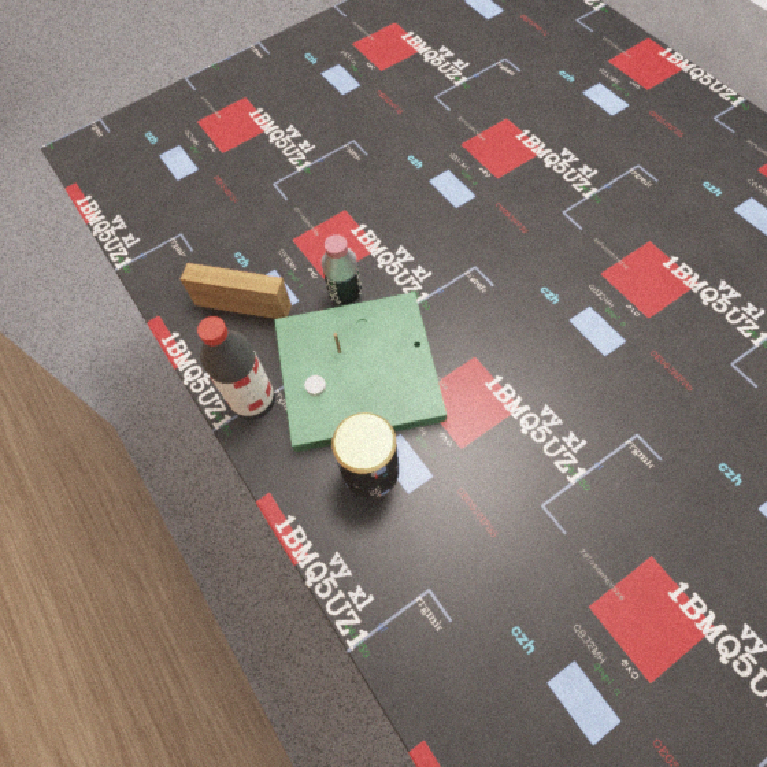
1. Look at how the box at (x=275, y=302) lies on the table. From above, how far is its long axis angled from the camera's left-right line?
13°.
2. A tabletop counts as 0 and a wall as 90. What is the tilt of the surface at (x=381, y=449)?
1°.
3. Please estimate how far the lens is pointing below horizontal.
64°.
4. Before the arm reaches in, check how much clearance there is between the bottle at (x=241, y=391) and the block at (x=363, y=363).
1.6 centimeters.
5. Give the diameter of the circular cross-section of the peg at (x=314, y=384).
2.7 centimeters.
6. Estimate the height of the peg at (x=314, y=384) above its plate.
1.0 centimeters.
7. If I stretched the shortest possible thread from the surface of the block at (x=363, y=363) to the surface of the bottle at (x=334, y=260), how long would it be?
0.7 centimeters.
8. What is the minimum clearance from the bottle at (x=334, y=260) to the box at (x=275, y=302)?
5.7 centimeters.
